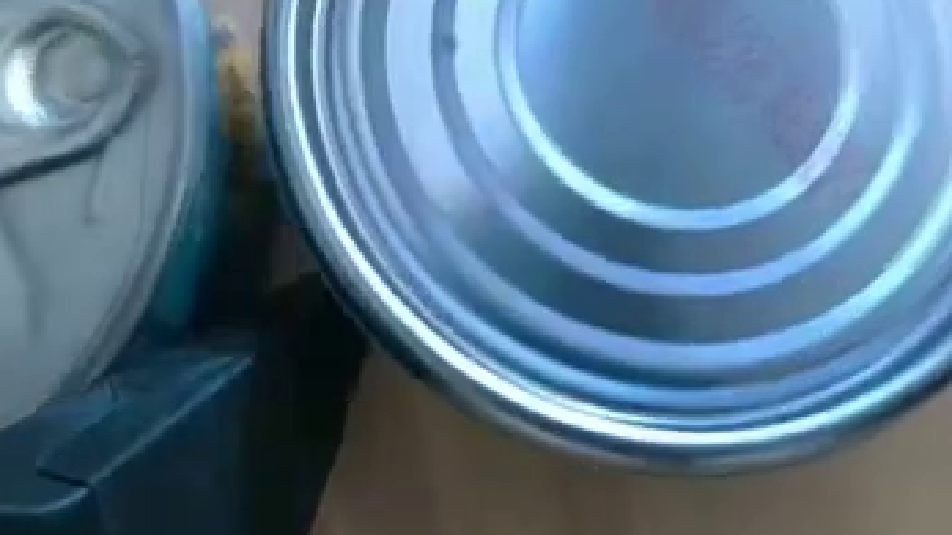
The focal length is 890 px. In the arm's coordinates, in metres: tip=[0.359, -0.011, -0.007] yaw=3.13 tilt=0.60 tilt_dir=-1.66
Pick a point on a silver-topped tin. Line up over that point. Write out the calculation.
Silver-topped tin: at (673, 39)
Going straight down, the gripper lands at: (665, 301)
Gap right in the image ≈ -0.002 m
Gap up in the image ≈ 0.023 m
Image right, in the arm's axes = (cos(yaw), sin(yaw)) = (cos(3.13), sin(3.13)) = (-1.000, 0.012)
Image up, in the arm's axes = (-sin(yaw), cos(yaw)) = (-0.012, -1.000)
Move = gap right × image right + gap up × image up = -0.002 × (-1.000, 0.012) + 0.023 × (-0.012, -1.000) = (0.002, -0.023) m
New position = tip + move = (0.359, -0.011) + (0.002, -0.023) = (0.361, -0.034) m
Length of the move = √(0.002² + (-0.023)²) = 0.023 m
Lined up already (within 0.02 m)? 0.023 ≥ 0.02, so no
